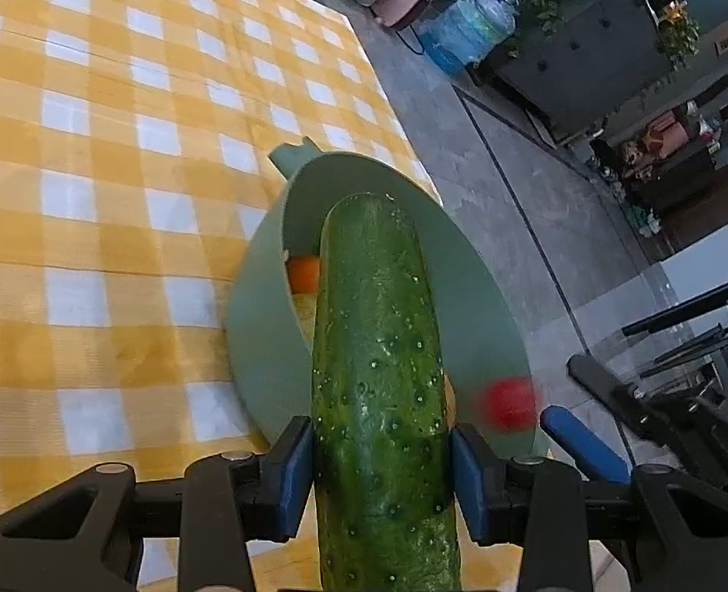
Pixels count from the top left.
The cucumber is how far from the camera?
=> 13.5 centimeters
